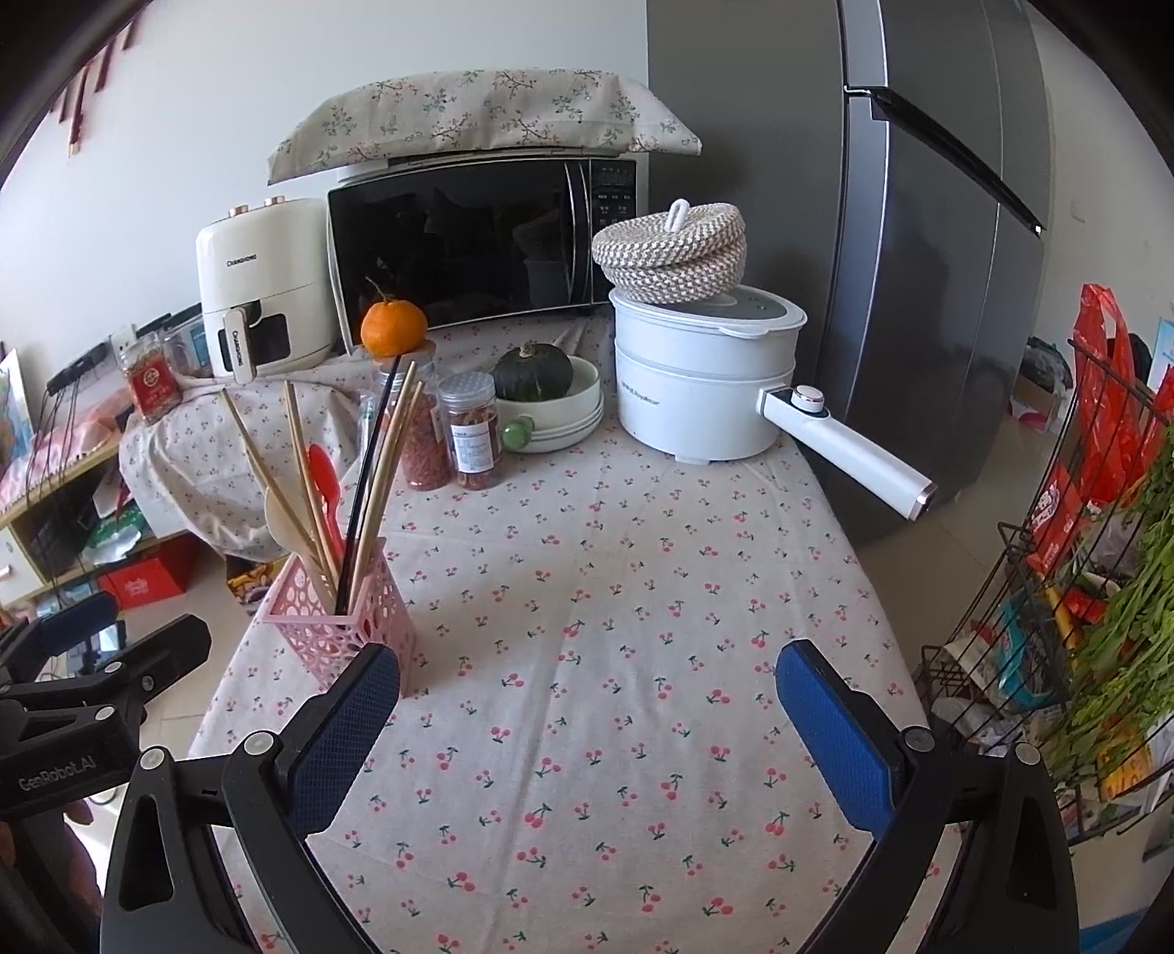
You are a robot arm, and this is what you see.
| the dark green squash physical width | 9.7 cm. |
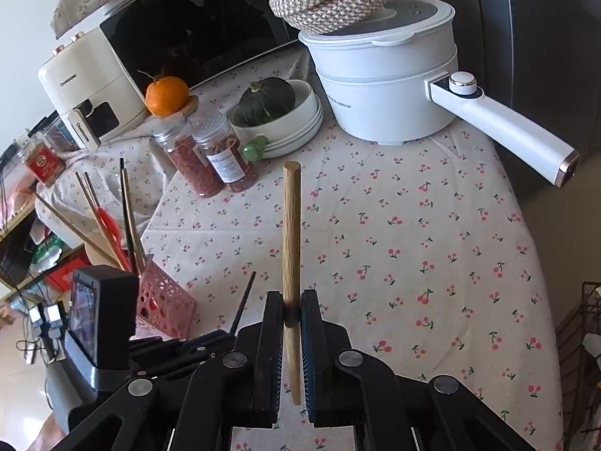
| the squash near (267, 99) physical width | 9.9 cm. |
